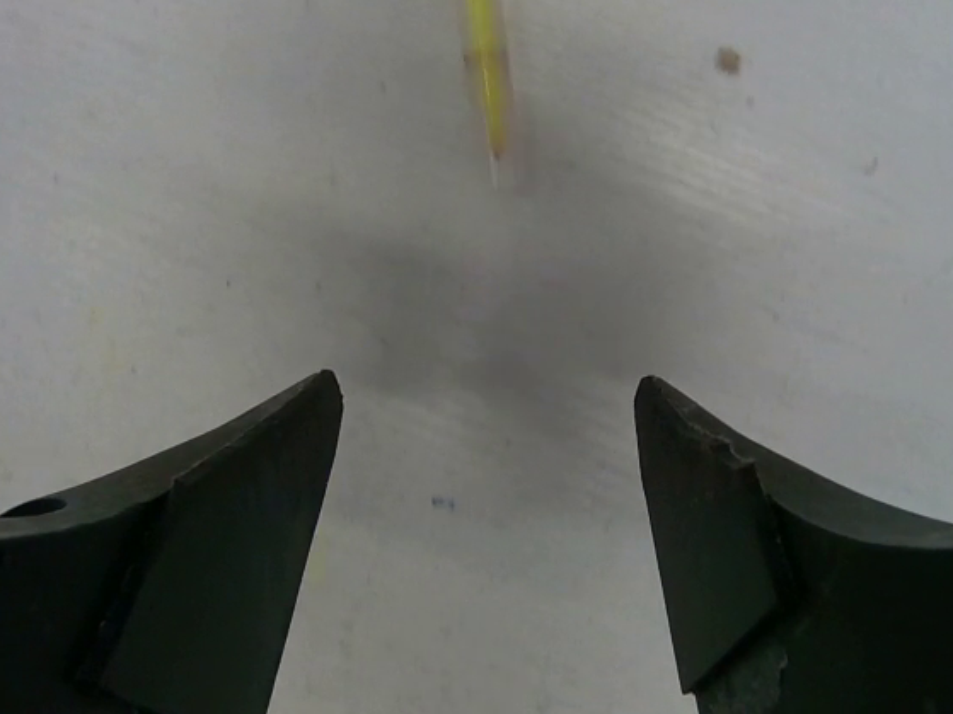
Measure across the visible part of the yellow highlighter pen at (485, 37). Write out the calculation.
Actual span ≈ 1.0 cm
Endpoints: (463, 41), (505, 35)
Apparent span = sqrt((505 - 463)^2 + (41 - 35)^2) = 42 px
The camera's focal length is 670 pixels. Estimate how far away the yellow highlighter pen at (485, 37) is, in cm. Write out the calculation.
Depth = focal length * actual span / apparent span = 670 * 1.0 / 42 = 16.0 cm
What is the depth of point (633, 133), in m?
0.167
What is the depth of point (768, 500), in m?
0.081
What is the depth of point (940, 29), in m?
0.156
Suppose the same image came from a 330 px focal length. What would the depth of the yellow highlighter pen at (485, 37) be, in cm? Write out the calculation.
Depth = focal length * actual span / apparent span = 330 * 1.0 / 42 = 7.9 cm
